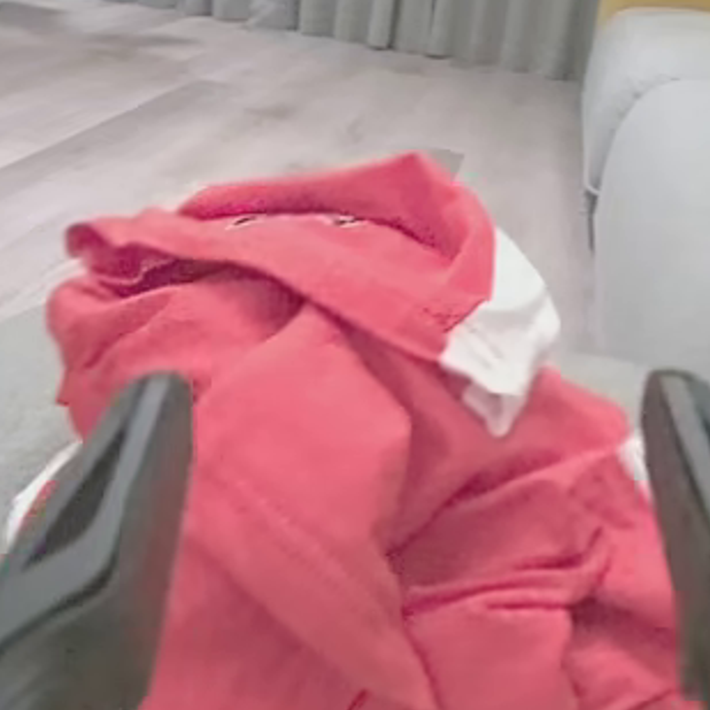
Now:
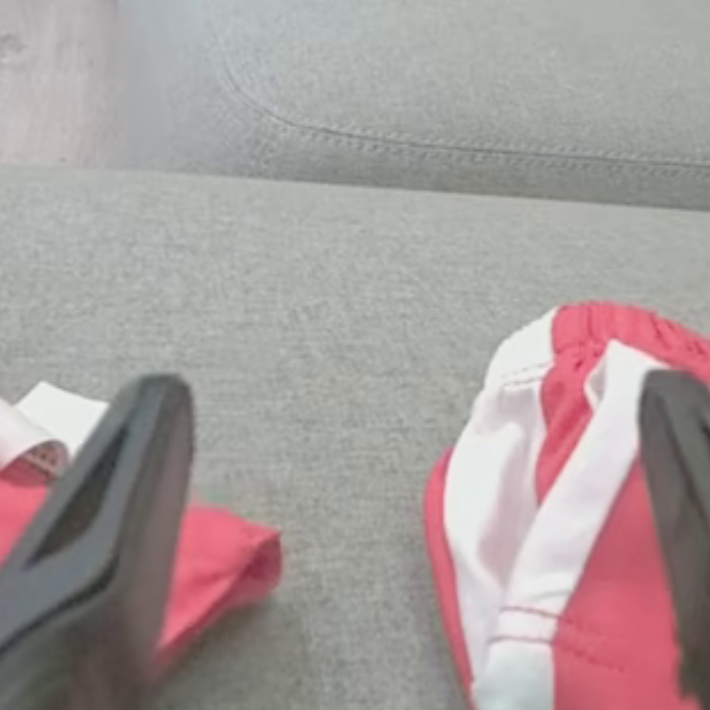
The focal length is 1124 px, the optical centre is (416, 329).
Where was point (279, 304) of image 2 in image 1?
out of view
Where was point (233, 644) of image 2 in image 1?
out of view
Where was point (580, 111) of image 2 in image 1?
out of view
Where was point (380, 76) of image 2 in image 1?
out of view
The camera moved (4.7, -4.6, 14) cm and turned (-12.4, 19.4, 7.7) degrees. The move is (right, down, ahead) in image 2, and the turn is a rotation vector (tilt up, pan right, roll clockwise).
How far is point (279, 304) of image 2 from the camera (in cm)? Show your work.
Same point in image 1: out of view, so can't triangulate
Estimated depth ≈ 31.8 cm
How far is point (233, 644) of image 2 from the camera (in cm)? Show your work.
Same point in image 1: out of view, so can't triangulate
Estimated depth ≈ 20.7 cm
